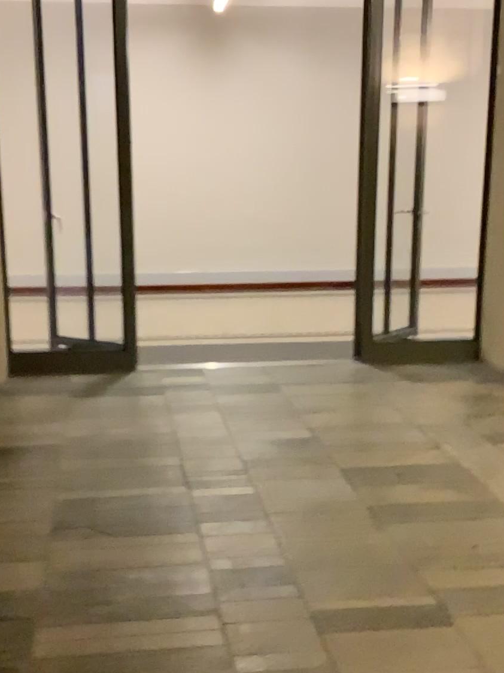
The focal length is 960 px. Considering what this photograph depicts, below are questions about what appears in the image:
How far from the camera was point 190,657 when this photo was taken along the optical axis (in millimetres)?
2901

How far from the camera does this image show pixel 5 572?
3.47m

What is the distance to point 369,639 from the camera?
3.02m

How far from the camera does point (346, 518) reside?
13.2ft

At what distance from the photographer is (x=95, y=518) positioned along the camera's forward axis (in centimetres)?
399

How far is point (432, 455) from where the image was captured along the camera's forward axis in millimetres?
4886

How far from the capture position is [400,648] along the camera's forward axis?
9.75 feet

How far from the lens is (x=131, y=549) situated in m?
3.68
